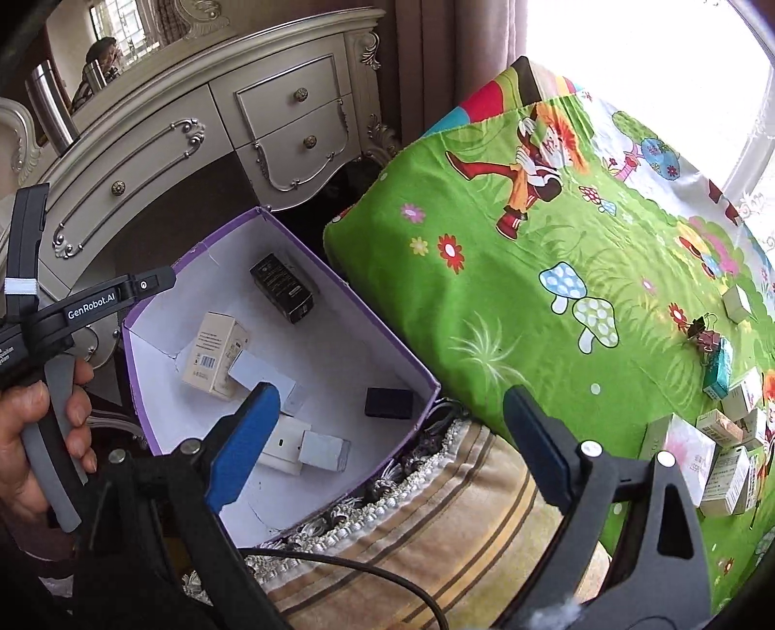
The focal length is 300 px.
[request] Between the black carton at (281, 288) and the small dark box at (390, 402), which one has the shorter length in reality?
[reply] small dark box
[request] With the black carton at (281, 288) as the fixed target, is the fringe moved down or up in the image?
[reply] up
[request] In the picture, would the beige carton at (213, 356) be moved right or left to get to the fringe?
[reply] right
